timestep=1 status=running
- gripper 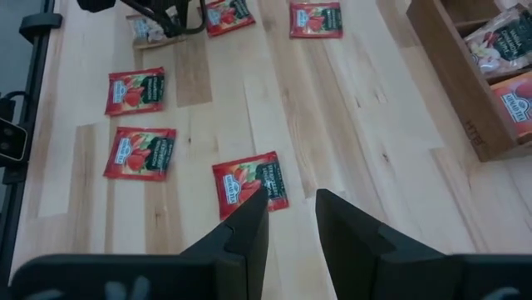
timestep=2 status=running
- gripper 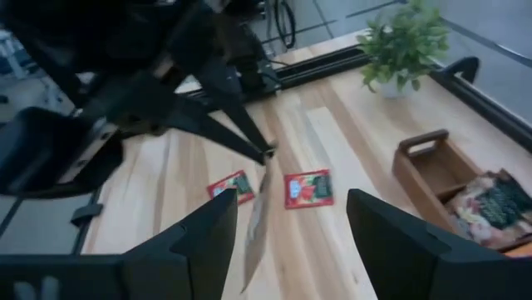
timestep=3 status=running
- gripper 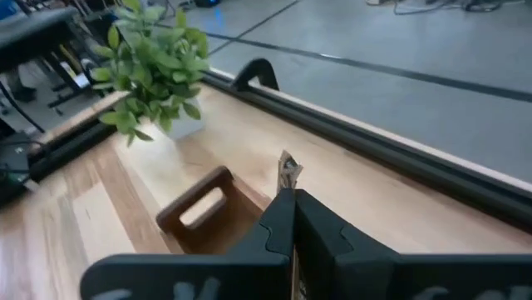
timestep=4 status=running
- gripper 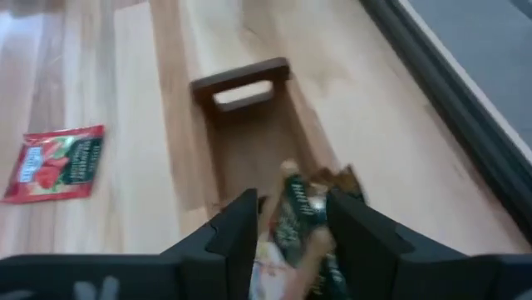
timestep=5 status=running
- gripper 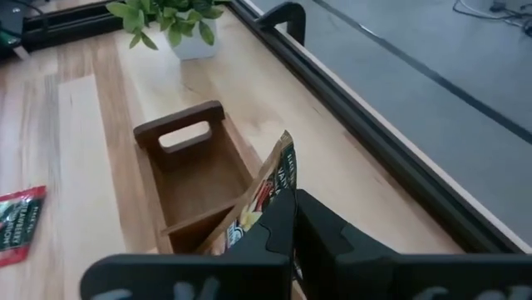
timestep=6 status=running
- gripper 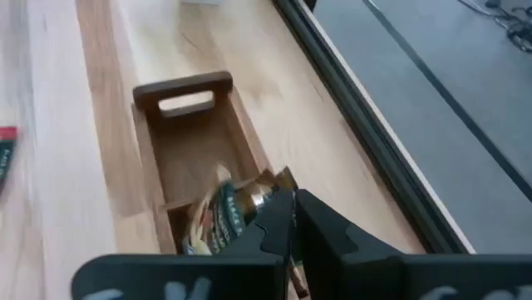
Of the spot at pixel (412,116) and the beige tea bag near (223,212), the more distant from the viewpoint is the spot at pixel (412,116).
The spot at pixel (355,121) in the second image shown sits 52.2 cm from the camera.
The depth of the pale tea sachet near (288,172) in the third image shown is 12.4 cm.
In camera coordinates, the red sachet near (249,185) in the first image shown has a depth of 29.9 cm.
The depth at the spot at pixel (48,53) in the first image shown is 38.9 cm.
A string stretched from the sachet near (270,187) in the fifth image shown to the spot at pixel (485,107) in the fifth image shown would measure 194.3 cm.
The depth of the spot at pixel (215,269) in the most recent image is 3.5 cm.
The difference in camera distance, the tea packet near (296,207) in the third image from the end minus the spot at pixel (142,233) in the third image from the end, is -9.5 cm.
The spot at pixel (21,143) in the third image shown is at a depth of 47.2 cm.
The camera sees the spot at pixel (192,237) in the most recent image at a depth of 15.1 cm.
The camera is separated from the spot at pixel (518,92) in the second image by 166.0 cm.
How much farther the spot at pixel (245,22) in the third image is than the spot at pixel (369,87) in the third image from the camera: 165.7 cm.
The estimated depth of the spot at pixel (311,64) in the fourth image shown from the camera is 26.0 cm.
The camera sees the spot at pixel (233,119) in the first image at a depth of 33.6 cm.
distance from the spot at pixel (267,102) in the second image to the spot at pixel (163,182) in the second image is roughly 29.1 cm
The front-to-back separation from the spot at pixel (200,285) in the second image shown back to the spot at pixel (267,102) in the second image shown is 56.7 cm.
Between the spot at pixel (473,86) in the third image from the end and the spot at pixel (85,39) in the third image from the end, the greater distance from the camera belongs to the spot at pixel (85,39) in the third image from the end.
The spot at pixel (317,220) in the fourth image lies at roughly 10.1 cm from the camera.
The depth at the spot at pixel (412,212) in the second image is 37.1 cm.
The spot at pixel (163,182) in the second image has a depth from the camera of 52.2 cm.
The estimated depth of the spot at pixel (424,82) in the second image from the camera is 55.9 cm.
